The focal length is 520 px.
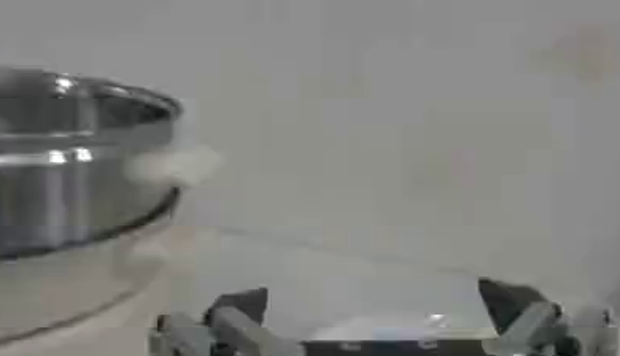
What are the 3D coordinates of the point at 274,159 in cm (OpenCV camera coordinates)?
(-4.1, -2.2, 61.9)

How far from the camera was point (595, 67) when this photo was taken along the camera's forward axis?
1.671 ft

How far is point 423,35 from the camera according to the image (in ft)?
1.78

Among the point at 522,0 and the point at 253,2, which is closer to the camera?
the point at 522,0

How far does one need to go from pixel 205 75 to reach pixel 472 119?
30.7 cm

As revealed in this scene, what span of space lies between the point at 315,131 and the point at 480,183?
197mm

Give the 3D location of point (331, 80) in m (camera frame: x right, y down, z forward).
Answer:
(0.025, -0.109, 0.578)

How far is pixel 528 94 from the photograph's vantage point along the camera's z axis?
0.53 metres

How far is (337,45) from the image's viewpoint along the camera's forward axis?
565 mm

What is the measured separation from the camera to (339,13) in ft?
1.82

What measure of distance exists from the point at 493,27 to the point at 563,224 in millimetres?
231

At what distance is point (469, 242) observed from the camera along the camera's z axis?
1.943 feet

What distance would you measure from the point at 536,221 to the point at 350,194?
214 mm

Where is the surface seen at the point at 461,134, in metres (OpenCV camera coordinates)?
(0.168, -0.048, 0.561)

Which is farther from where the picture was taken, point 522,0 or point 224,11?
point 224,11

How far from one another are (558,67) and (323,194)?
295 mm

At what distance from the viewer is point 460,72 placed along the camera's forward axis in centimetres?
54.4

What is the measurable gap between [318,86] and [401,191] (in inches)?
6.00

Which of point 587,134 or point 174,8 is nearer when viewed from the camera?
point 587,134

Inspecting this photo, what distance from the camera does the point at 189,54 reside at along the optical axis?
60.4cm

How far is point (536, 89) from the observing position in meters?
0.53
